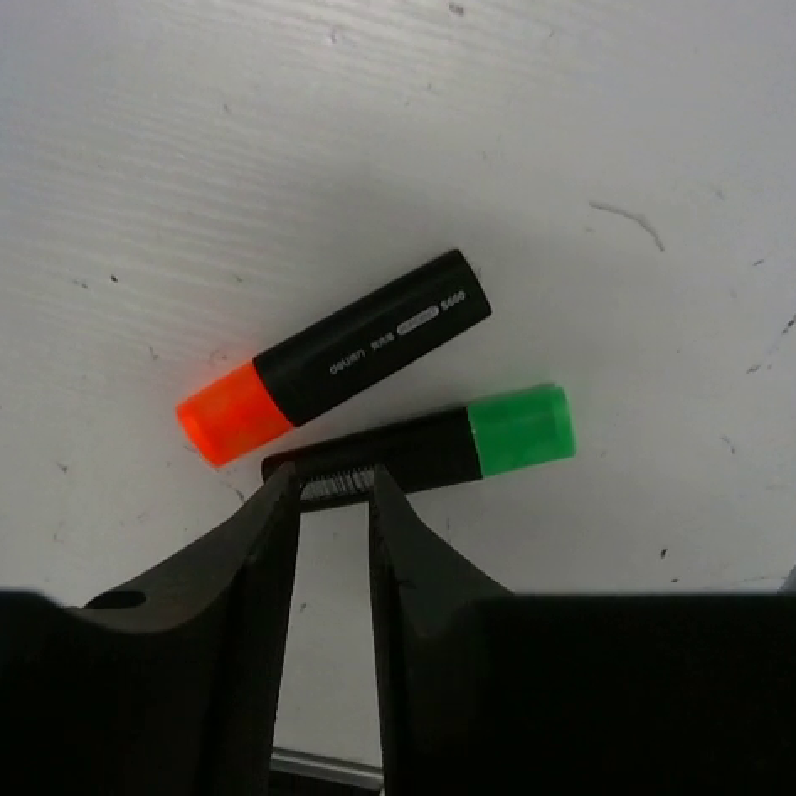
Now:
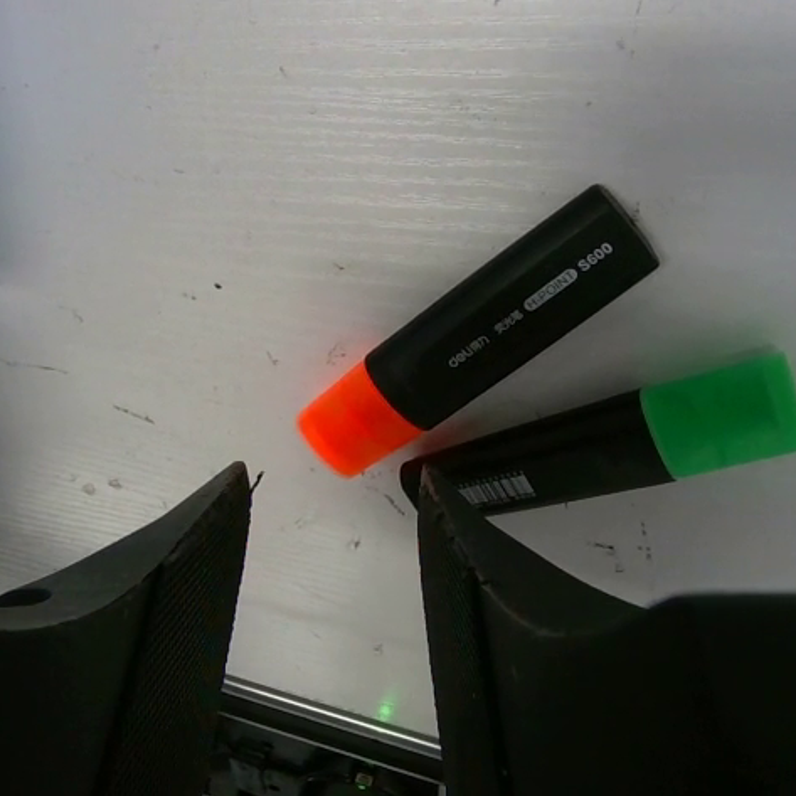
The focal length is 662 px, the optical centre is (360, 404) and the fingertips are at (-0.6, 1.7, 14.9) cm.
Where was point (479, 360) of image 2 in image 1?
[353, 370]
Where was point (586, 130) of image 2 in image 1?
[451, 208]
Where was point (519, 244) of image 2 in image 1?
[400, 281]
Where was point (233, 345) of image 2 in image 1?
[114, 337]
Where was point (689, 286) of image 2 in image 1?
[501, 334]
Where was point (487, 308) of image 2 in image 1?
[366, 328]
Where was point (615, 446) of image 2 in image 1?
[448, 449]
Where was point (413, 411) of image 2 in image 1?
[291, 408]
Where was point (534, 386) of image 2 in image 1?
[382, 398]
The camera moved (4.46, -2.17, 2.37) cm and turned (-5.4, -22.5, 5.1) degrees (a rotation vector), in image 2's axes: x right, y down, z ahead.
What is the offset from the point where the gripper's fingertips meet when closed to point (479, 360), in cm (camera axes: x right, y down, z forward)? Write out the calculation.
In image 1: (353, 370)
Lens distortion: small
With the camera's turn undone = (353, 370) rotated by (5.4, 22.5, -5.1) degrees = (621, 290)
Parallax in x = 621 - 479 = 142 px
Pixels from centre = 621 - 360 = 261 px
Depth = (focal length * move right - pixels from centre * move ahead) / parallax = (662 * 4.46 - 261 * 2.37) / 142 = (2952.52 - 618.57) / 142 = 2333.95 / 142 = 16.4 cm
Right of the camera = (x - centre x) * depth / focal length = (479 - 360) * 16.4 / 662 = 2.9 cm
Down from the camera = (y - centre y) * depth / focal length = (360 - 404) * 16.4 / 662 = -1.1 cm
Offset = (right, down, depth) - fingertips = (2.9, -1.1, 16.4) - (-0.6, 1.7, 14.9) = (3.5, -2.8, 1.5) cm
Would the fingertips close on that exact spot? no
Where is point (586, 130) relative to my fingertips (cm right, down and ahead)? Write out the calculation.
In image 1: (451, 208)
Lens distortion: small
With the camera's turn undone = (451, 208) rotated by (5.4, 22.5, -5.1) degrees = (731, 81)
Parallax in x = 731 - 586 = 145 px
Pixels from centre = 731 - 360 = 371 px
Depth = (focal length * move right - pixels from centre * move ahead) / parallax = (662 * 4.46 - 371 * 2.37) / 145 = (2952.52 - 879.27) / 145 = 2073.25 / 145 = 14.3 cm
Right of the camera = (x - centre x) * depth / focal length = (586 - 360) * 14.3 / 662 = 4.9 cm
Down from the camera = (y - centre y) * depth / focal length = (130 - 404) * 14.3 / 662 = -5.9 cm
Offset = (right, down, depth) - fingertips = (4.9, -5.9, 14.3) - (-0.6, 1.7, 14.9) = (5.5, -7.6, -0.6) cm
Would the fingertips close on that exact spot? no
